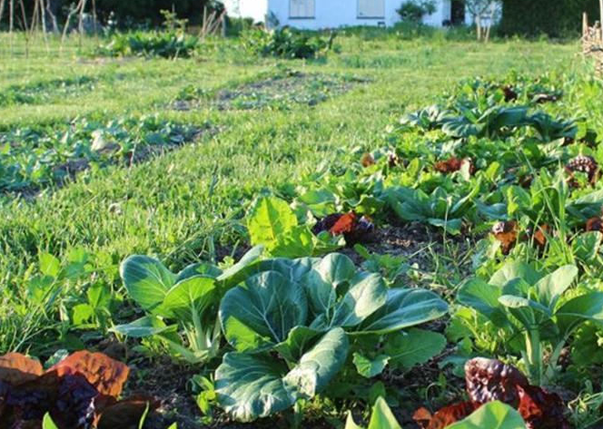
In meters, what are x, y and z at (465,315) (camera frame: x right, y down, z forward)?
(0.47, 0.29, 2.47)

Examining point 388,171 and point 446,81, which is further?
point 446,81

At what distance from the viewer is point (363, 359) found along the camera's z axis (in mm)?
2141

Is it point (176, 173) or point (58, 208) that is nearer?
point (58, 208)

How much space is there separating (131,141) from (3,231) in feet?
9.42

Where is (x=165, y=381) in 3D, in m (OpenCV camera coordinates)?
(-0.37, 0.46, 2.40)

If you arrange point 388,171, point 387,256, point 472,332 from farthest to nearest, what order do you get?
point 388,171 → point 387,256 → point 472,332

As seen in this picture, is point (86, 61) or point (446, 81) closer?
point (446, 81)

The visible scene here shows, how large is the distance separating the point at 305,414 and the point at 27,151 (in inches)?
191

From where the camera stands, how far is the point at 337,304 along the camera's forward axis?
2.25 meters

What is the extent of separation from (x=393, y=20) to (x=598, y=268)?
130 ft

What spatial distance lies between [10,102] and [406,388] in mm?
8895

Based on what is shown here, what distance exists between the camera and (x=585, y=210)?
367cm

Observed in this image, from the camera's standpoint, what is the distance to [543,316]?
2.13 meters

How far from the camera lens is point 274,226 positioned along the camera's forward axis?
9.52ft

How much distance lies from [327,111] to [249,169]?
3.67 meters

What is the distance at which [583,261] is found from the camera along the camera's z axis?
302 centimetres

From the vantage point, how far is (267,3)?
4507 cm

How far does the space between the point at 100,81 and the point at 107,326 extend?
10.9 metres

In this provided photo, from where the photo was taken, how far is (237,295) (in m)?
2.26

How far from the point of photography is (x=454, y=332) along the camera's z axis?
2415 millimetres

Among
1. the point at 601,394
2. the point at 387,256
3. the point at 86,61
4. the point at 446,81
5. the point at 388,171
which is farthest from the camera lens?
the point at 86,61

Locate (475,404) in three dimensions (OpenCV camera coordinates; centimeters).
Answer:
(38, 41, 186)
